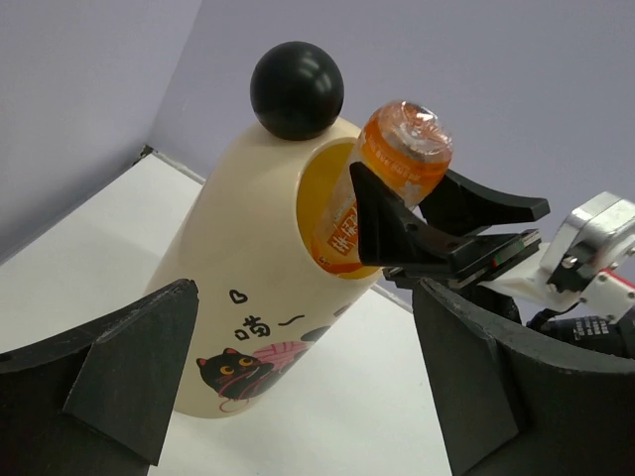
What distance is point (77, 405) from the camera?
7.7 centimetres

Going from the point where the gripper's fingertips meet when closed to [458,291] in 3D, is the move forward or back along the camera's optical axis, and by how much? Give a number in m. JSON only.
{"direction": "forward", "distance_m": 0.083}

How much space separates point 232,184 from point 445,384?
0.244 m

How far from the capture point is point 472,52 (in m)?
0.620

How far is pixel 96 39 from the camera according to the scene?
418 millimetres

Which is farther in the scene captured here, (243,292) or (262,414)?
(262,414)

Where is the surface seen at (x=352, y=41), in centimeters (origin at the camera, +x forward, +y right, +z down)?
(63.2, 5.3, -33.2)

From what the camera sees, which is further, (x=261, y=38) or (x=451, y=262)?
(x=261, y=38)

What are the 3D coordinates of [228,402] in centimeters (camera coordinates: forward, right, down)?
(42.5, -10.0, 17.4)

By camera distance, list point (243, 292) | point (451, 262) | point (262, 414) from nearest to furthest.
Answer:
point (451, 262), point (243, 292), point (262, 414)

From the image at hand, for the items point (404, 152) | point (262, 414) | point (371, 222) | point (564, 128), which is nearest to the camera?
point (404, 152)

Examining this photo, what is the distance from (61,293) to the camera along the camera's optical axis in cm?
44.7

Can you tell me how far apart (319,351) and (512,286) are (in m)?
0.442

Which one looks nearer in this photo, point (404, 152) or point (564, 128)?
point (404, 152)

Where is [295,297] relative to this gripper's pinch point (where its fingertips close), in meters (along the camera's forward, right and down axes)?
(0.179, -0.015, 0.029)

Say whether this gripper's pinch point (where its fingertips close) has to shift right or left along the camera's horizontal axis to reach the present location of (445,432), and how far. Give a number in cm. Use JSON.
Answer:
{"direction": "right", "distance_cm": 4.3}

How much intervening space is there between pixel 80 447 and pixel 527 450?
0.288ft

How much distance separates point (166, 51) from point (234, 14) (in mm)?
128

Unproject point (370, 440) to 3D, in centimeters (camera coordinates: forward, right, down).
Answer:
(55.6, 7.3, 28.4)

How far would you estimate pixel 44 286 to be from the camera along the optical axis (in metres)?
0.441

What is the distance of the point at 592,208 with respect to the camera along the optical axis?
191 mm

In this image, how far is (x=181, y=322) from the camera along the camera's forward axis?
134 millimetres

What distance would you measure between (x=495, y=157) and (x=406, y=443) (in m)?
0.515

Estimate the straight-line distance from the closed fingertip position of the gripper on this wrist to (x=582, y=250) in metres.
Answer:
0.140

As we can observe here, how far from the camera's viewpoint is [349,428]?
1.806ft

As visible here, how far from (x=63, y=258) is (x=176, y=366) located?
444 mm

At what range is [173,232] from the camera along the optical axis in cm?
62.1
